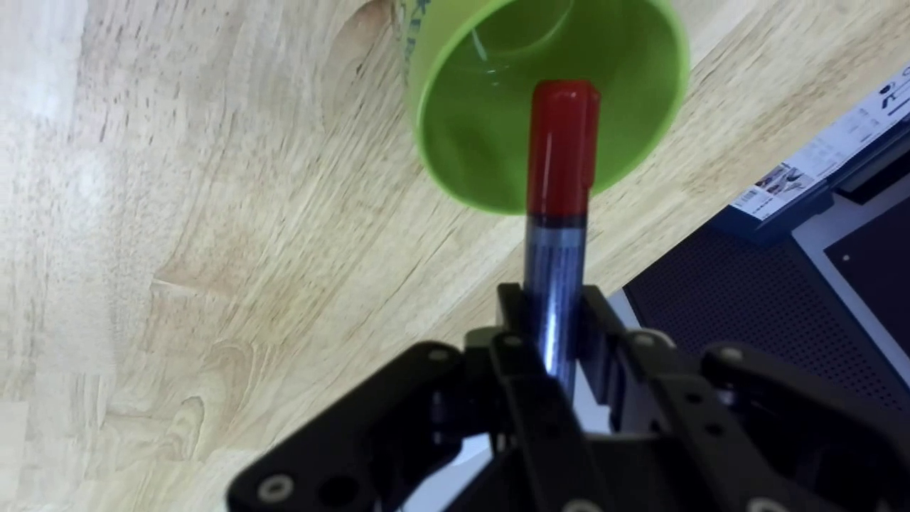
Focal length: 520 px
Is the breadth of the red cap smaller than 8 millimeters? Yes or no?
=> No.
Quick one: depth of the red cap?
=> About 143 millimeters from the camera.
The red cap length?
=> 37 millimeters or so.
